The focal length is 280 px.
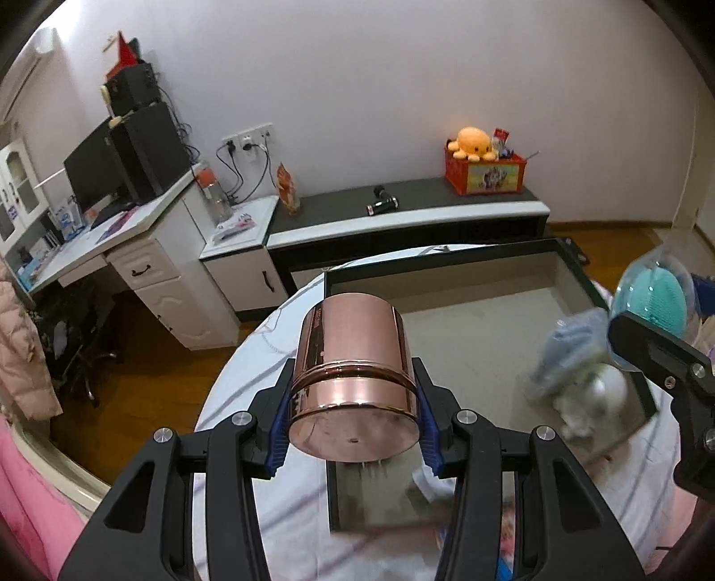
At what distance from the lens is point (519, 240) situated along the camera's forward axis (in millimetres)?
1006

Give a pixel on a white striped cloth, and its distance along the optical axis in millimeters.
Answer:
(250, 357), 294 millimeters

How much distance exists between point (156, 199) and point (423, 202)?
3.451ft

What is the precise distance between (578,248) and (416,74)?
1.324 meters

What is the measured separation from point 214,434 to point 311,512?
0.176 meters

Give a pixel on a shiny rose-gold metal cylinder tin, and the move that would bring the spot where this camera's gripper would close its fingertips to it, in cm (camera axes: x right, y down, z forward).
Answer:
(353, 384), offset (0.1, -0.8, -5.2)

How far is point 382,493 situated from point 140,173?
1.171 metres

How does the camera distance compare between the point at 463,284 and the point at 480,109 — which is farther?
the point at 480,109

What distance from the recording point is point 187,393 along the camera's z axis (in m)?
1.065

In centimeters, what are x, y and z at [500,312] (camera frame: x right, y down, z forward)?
(16.7, 2.0, 27.4)

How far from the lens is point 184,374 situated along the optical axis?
1.139 m

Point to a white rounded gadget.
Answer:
(603, 389)

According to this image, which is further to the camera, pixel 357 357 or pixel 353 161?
pixel 353 161

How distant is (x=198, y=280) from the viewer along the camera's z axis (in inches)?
39.04

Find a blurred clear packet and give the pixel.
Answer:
[567, 344]

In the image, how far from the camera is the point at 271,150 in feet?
3.499

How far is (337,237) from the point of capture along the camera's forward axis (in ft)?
3.230

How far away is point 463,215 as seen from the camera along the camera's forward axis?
0.939m

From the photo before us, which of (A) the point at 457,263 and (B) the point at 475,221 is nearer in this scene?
(A) the point at 457,263

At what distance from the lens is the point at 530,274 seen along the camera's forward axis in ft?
0.951

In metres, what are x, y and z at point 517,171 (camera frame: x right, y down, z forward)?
(0.714, -0.526, 0.937)
